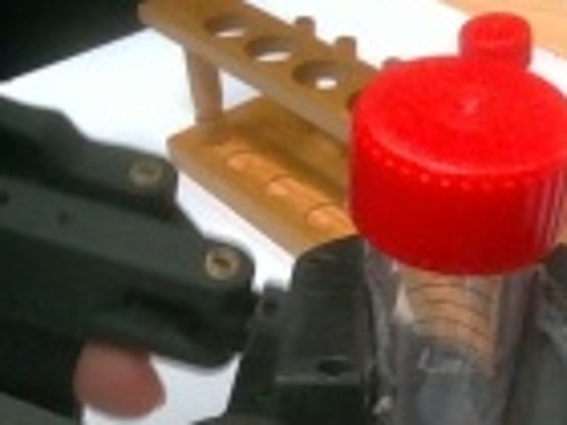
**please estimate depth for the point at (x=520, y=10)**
about 590 mm

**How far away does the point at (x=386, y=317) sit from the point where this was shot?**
about 76 mm

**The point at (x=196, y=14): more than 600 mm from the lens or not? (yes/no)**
no

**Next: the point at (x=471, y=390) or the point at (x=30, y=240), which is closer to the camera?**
the point at (x=471, y=390)

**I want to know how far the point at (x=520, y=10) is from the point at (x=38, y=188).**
about 511 mm

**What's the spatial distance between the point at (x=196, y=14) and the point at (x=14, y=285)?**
about 264 mm

